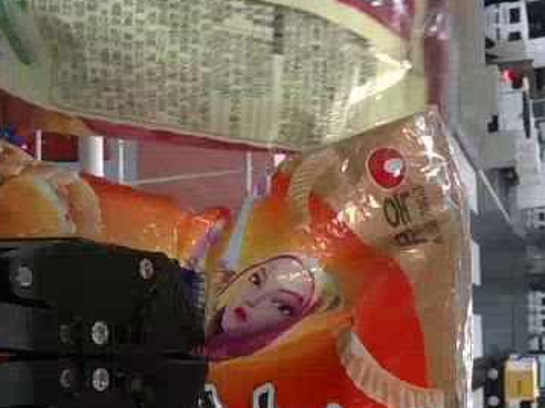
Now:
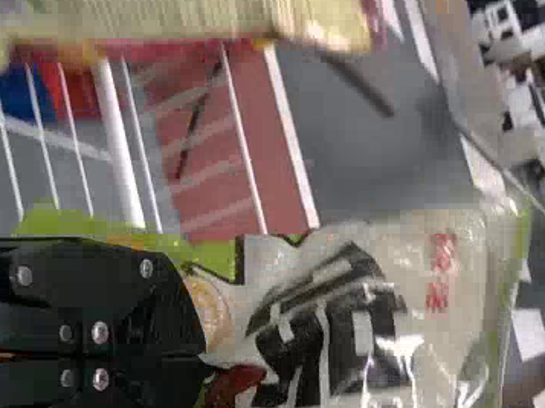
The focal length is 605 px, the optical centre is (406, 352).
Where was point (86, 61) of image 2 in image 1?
[72, 132]
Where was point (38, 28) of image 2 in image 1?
[21, 86]
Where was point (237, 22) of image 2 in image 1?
[278, 138]
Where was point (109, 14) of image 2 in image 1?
[117, 96]
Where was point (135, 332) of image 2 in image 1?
on the gripper
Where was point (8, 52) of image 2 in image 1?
out of view
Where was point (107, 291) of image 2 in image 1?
on the gripper
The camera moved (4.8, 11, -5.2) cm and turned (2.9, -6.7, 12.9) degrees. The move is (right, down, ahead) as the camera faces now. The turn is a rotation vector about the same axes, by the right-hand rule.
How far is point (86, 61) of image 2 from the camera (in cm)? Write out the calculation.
In image 1: (72, 132)
Lens distortion: small
With the camera's turn undone = (72, 132) rotated by (-2.9, 6.7, -12.9) degrees = (129, 244)
Shift in y = 244 - 61 = 183 px
Pixels from centre = 244 - 352 = -108 px
Depth = (focal length * move down - pixels from centre * move ahead) / shift = (605 * 11 - (-108) * (-5.2)) / 183 = (6655 - 561.6) / 183 = 6093.4 / 183 = 33.3 cm
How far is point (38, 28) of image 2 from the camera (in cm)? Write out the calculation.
In image 1: (21, 86)
Lens distortion: too large to triangulate
Depth by eye ≈ 31.2 cm
